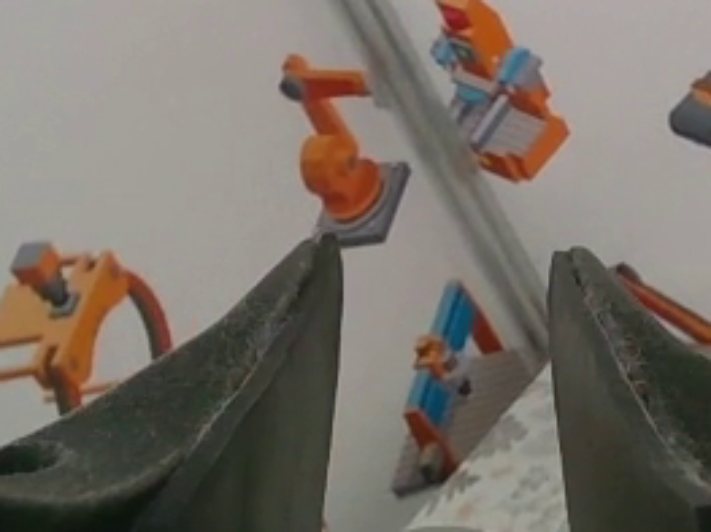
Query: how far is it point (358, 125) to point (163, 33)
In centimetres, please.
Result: 19.7 cm or so.
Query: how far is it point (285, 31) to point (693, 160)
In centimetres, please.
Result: 36.2 cm or so.
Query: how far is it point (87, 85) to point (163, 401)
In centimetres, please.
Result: 76.3 cm or so.
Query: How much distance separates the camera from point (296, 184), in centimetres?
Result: 92.2 cm, roughly.
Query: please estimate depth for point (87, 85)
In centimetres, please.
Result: Point (87, 85) sits about 81.9 cm away.
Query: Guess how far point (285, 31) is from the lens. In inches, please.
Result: About 35.9 in.
